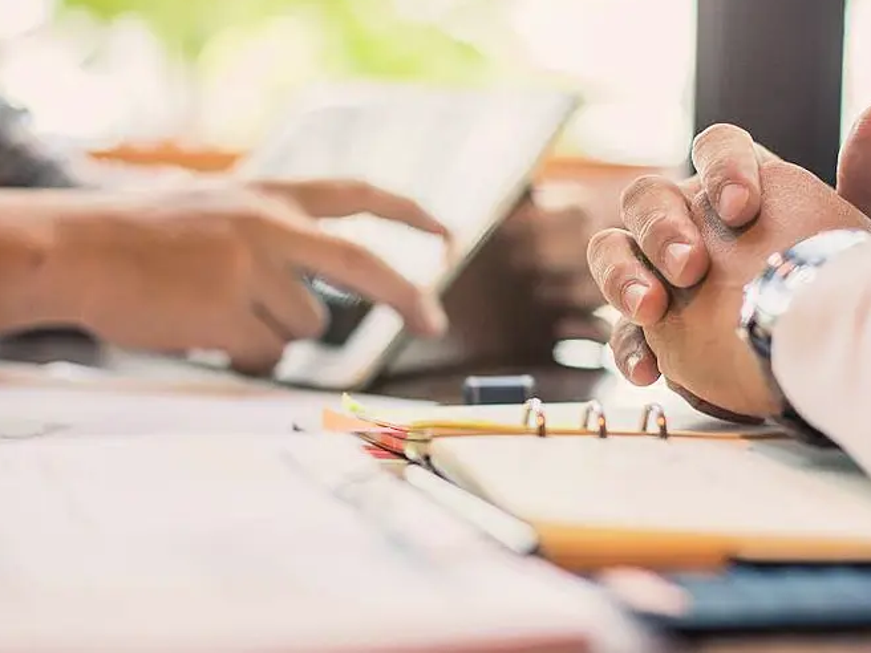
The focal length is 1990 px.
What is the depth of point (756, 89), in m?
0.908
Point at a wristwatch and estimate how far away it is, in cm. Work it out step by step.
Position in the image: (776, 307)
Edge pixels: (770, 421), (802, 240)
Size in the image = sqrt((802 - 770)^2 + (421 - 240)^2) = 184 px
Actual size: about 5.7 cm
Distance from the camera = focal length * actual size / size in the image = 1990 * 5.7 / 184 = 61.6 cm
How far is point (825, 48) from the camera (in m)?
0.908
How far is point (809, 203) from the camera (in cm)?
71.2
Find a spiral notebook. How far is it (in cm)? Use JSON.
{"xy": [659, 489], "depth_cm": 56.4}
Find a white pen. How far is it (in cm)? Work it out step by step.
Position in the image: (474, 511)
Edge pixels: (405, 469), (535, 548)
Size in the image = sqrt((535 - 405)^2 + (548 - 469)^2) = 152 px
Actual size: about 4.1 cm
Distance from the camera = focal length * actual size / size in the image = 1990 * 4.1 / 152 = 53.7 cm
